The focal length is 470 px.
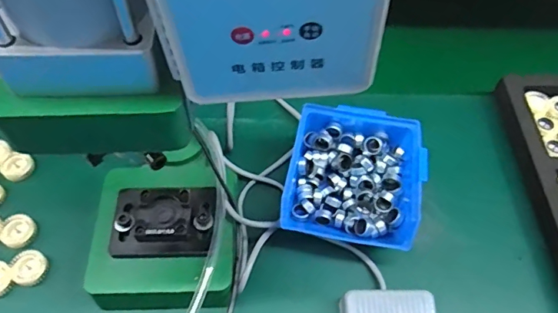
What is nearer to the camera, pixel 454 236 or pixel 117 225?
pixel 117 225

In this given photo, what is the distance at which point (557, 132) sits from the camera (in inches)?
20.93

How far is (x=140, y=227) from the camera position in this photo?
0.401 meters

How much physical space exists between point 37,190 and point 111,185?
103 mm

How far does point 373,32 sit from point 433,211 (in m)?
0.347

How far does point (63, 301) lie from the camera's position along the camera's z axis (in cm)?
43.6

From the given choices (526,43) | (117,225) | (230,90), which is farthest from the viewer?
(526,43)

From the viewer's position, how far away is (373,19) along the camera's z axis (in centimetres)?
18.9

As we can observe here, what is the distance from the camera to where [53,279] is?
44.5cm

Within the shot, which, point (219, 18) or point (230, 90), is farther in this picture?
point (230, 90)

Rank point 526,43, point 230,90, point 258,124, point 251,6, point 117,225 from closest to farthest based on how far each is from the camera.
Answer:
1. point 251,6
2. point 230,90
3. point 117,225
4. point 258,124
5. point 526,43

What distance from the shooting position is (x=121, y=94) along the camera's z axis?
0.227 meters

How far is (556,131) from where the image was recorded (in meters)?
0.532

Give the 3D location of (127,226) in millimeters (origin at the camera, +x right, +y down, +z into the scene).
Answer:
(-134, 63, 416)

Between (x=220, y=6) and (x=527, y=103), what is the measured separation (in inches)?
18.98

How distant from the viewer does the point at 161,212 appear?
0.421 metres

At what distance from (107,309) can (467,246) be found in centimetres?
35.5

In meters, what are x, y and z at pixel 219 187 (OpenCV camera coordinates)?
(-0.056, 0.029, 0.438)

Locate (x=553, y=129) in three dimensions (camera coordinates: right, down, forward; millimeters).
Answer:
(313, -31, 533)

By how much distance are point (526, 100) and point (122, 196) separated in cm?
46.2

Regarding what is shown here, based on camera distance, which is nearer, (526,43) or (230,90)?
(230,90)

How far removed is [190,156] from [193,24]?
292 millimetres

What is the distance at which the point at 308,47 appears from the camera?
20.3cm
